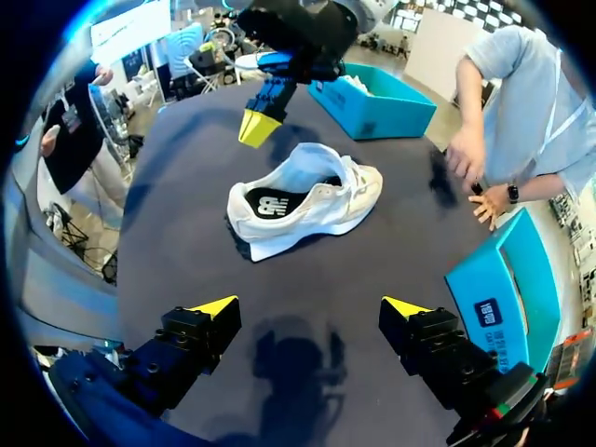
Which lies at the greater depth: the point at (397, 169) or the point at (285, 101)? The point at (397, 169).
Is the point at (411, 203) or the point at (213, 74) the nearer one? The point at (411, 203).
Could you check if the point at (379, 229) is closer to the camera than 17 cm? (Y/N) N.
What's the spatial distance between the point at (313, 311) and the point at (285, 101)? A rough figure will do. About 28 cm.
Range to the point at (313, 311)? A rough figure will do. About 28 cm.
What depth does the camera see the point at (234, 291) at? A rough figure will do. About 28 cm.
